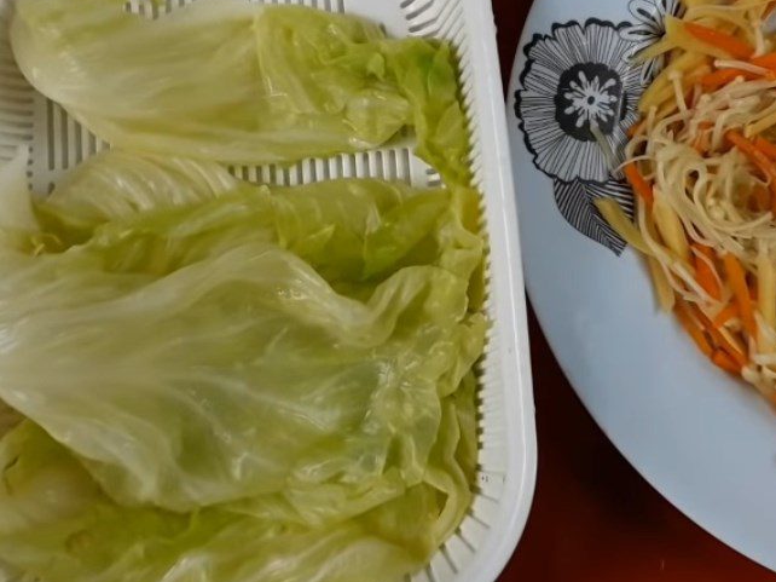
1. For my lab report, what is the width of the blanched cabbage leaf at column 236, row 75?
5.5cm
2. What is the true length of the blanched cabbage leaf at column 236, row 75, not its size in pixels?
15.5cm
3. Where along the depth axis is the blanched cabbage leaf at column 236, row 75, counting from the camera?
51.5cm
